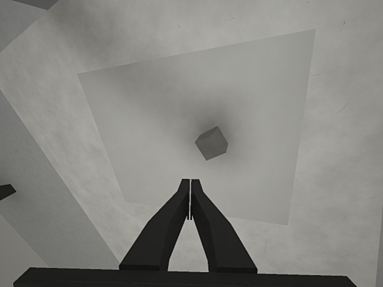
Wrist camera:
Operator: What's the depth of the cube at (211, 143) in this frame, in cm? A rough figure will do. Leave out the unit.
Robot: 27
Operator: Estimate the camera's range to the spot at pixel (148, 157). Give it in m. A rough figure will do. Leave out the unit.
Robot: 0.38
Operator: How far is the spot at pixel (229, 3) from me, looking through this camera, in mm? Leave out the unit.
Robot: 219
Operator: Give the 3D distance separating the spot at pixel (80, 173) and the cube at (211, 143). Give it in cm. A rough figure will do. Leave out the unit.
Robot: 43
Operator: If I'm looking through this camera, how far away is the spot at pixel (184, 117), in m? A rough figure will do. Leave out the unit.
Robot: 0.31
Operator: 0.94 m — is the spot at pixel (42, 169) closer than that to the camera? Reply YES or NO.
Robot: NO
